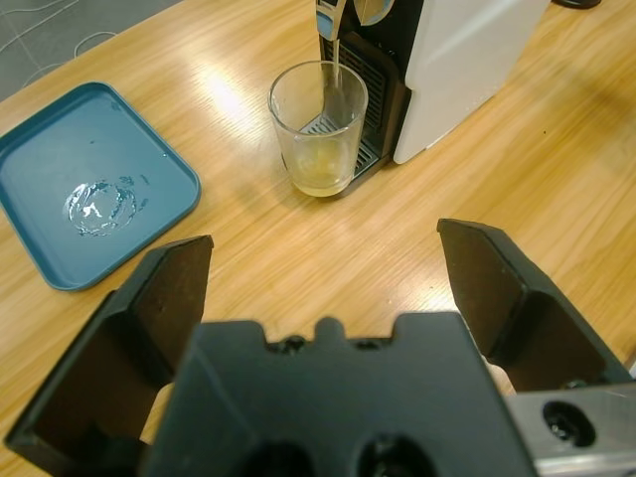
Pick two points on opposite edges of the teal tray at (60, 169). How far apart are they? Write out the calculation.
Physical size ≈ 17.1 cm
Edges: (17, 231), (158, 135)
Apparent size = √((158 - 17)² + (231 - 135)²) = 171 px
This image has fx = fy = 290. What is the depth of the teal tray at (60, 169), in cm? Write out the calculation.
Distance = focal length · physical size / apparent size = 290 · 17.1 / 171 = 29.0 cm
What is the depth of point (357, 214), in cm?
30.1
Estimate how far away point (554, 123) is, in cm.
33.9
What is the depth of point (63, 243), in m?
0.29
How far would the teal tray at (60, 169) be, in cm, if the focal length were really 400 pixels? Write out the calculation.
Distance = focal length · physical size / apparent size = 400 · 17.1 / 171 = 40.0 cm
